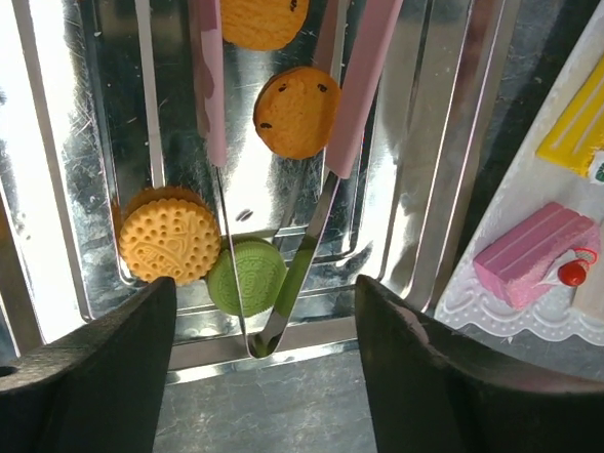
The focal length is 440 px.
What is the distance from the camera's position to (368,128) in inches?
9.07

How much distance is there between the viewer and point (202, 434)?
11.64 inches

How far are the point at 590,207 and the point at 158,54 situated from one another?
29.1 centimetres

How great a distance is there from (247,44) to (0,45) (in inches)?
3.77

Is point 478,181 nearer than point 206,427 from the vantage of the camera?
Yes

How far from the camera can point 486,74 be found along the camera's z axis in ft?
0.768

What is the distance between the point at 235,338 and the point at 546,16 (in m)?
0.242

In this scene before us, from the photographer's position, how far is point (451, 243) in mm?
273

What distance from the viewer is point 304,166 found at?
22.8cm

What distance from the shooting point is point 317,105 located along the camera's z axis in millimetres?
207

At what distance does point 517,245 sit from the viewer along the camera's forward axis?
284 millimetres

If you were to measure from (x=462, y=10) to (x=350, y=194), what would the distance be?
0.103m

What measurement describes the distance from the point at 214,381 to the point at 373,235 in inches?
5.32

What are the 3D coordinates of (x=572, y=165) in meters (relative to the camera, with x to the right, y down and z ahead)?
(0.146, -0.033, 0.251)

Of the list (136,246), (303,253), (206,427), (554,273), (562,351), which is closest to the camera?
(136,246)

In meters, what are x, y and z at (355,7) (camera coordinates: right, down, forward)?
(0.023, -0.098, 0.200)

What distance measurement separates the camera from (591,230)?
270 millimetres

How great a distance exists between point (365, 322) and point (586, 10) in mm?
220

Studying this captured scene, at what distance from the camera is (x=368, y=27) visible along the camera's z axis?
183 millimetres

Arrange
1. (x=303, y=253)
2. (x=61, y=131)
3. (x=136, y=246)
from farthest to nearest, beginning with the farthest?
(x=303, y=253) → (x=136, y=246) → (x=61, y=131)

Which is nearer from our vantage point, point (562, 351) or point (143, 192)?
point (143, 192)

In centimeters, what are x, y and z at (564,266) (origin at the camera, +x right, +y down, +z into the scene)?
(15.2, 2.4, 26.7)

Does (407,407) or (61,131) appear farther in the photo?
(61,131)
